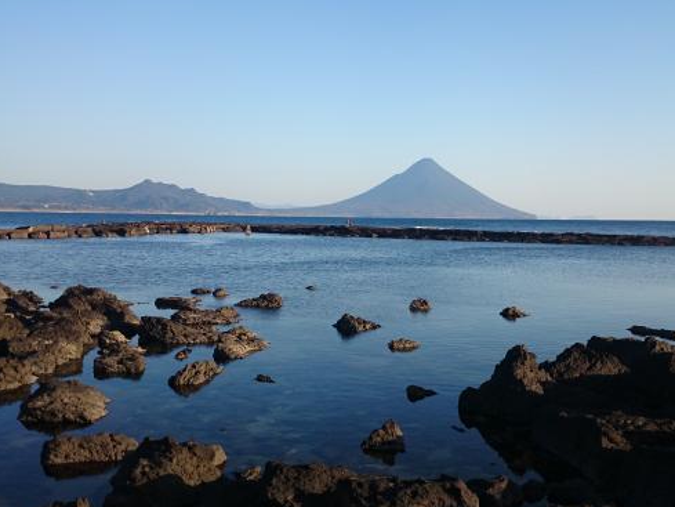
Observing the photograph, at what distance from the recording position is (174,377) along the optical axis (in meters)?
22.1

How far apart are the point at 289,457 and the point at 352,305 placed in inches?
975

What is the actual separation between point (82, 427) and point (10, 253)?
6456 cm

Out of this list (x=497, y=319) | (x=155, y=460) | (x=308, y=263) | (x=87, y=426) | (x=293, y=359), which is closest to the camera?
(x=155, y=460)

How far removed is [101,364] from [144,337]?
5564mm

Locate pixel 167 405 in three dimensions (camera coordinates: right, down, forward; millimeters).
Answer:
(-4909, 4418, 19992)

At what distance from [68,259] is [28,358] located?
163ft

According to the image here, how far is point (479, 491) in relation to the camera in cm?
1262

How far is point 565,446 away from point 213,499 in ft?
26.2

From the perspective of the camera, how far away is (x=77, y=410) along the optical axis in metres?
18.6

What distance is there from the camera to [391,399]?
20.2 m

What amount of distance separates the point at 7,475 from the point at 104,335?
46.4ft

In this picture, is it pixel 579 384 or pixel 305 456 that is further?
pixel 579 384

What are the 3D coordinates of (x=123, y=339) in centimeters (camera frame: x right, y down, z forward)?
(-895, 360, 2907)

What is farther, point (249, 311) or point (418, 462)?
point (249, 311)

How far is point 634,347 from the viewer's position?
811 inches

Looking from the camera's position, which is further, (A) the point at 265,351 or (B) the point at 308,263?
(B) the point at 308,263

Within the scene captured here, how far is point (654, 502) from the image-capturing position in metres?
11.5

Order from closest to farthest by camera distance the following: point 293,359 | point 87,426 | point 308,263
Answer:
point 87,426
point 293,359
point 308,263

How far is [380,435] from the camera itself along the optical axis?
16178 millimetres

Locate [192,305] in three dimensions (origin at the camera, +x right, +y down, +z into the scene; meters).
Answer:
(-7.99, 2.92, 38.08)

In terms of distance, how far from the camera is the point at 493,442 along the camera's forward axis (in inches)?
661

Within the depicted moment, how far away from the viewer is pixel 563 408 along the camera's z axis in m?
17.2
